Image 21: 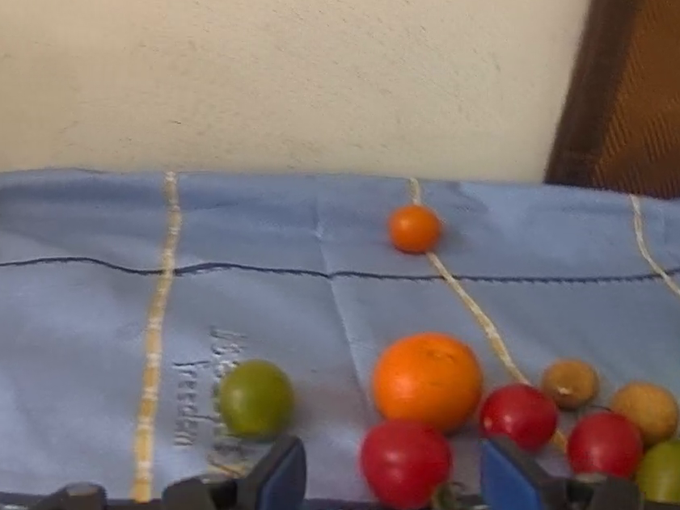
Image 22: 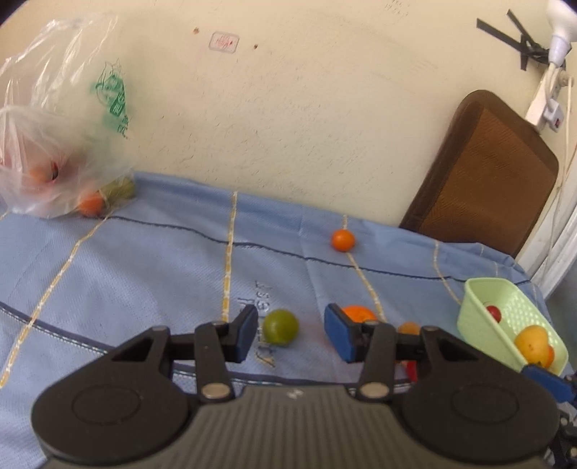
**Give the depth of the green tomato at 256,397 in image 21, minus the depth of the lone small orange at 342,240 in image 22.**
-15.3 centimeters.

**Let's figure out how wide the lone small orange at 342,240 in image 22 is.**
3.4 centimeters.

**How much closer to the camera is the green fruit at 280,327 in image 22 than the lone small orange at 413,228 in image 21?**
17.8 centimeters.

